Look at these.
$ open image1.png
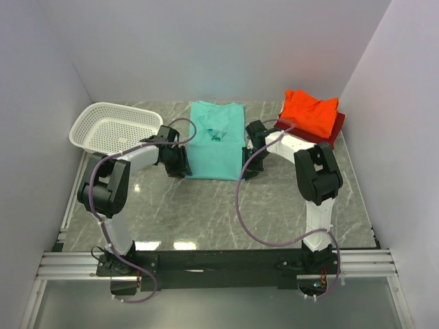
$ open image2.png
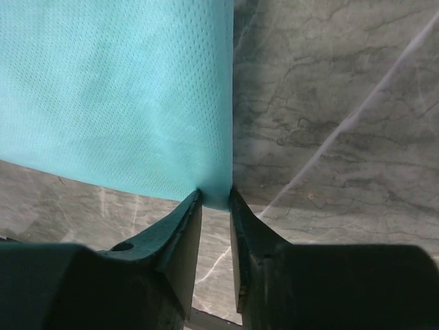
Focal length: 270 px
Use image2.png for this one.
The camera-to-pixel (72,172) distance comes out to 17.5 cm.
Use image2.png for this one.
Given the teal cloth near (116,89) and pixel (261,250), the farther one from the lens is the teal cloth near (116,89).
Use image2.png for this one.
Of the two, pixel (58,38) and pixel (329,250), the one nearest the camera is pixel (329,250).
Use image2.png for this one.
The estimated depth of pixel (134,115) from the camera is 12.1 cm.
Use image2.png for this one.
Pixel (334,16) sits 7.5 cm from the camera.
